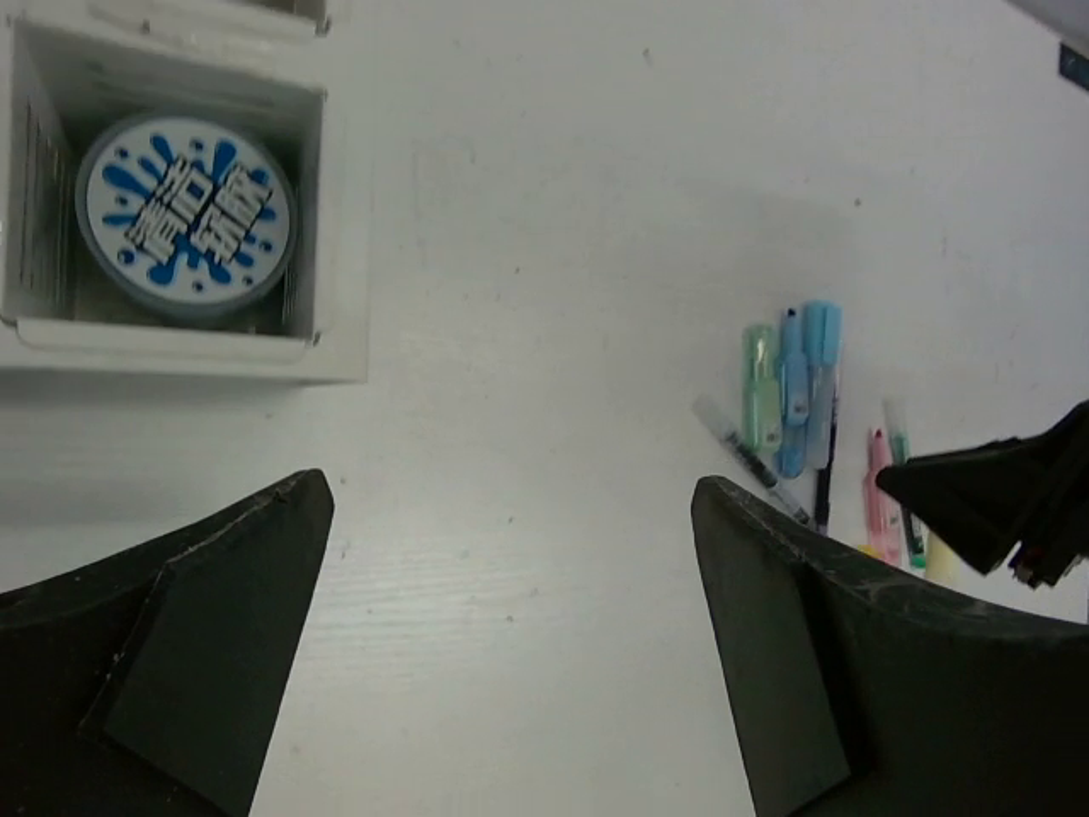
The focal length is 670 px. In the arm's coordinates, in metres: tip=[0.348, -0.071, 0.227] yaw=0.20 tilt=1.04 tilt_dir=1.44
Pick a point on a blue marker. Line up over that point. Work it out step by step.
Blue marker: pixel (792, 358)
Going straight down, the gripper lands at: (320, 473)
Gap right in the picture ≈ 0.305 m
Gap up in the picture ≈ 0.077 m
Picture right, in the arm's axes = (cos(yaw), sin(yaw)) = (cos(0.20), sin(0.20)) = (0.980, 0.199)
Picture up, in the arm's axes = (-sin(yaw), cos(yaw)) = (-0.199, 0.980)
Move = gap right × picture right + gap up × picture up = 0.305 × (0.980, 0.199) + 0.077 × (-0.199, 0.980) = (0.284, 0.136) m
Target = tip + move = (0.348, -0.071) + (0.284, 0.136) = (0.632, 0.065) m
Length of the move = √(0.284² + 0.136²) = 0.315 m
Already lined up (within 0.02 m)? 0.315 ≥ 0.02, so no
